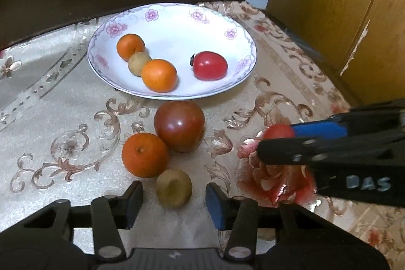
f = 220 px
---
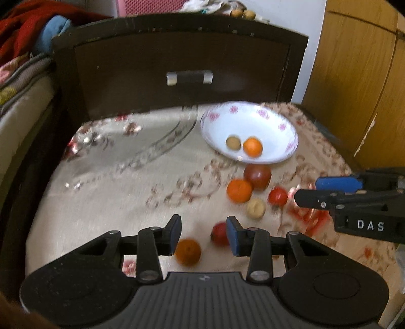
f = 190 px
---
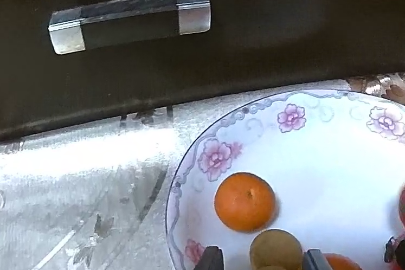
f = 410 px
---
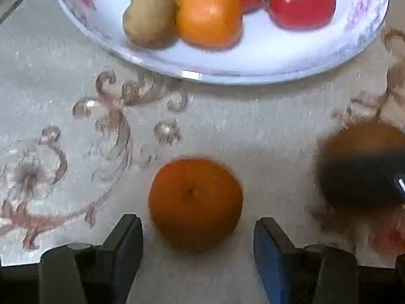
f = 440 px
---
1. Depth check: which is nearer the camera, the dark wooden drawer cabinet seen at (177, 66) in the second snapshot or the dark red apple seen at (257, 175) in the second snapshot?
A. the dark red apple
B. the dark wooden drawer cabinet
A. the dark red apple
